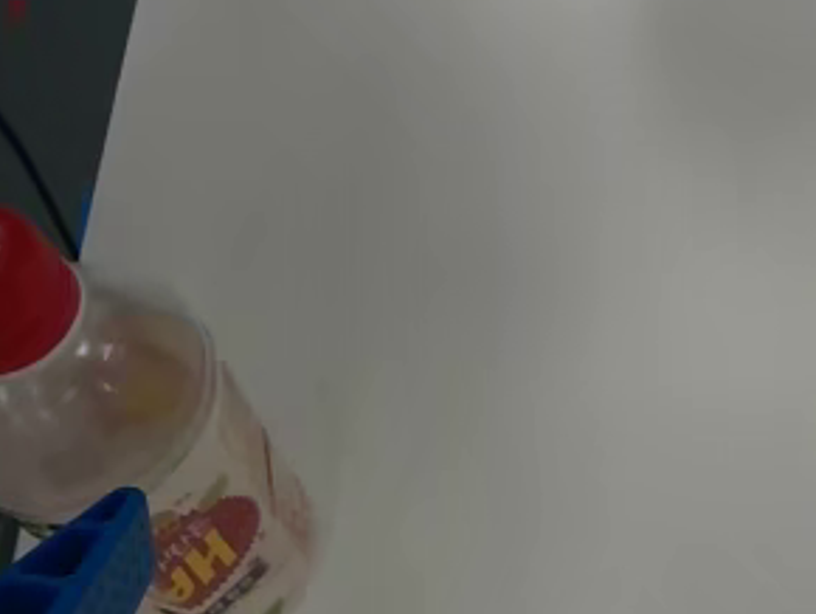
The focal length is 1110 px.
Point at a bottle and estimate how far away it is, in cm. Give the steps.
Pixel: (43, 390)
Edge pixels: (27, 522), (181, 314)
Size in the image = √((181 - 27)² + (522 - 314)²) = 259 px
Physical size ≈ 6.1 cm
Depth = focal length · physical size / size in the image = 1110 · 6.1 / 259 = 26.1 cm
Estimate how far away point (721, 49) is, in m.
0.54
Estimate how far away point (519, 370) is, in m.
0.45
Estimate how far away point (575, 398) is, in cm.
43.8
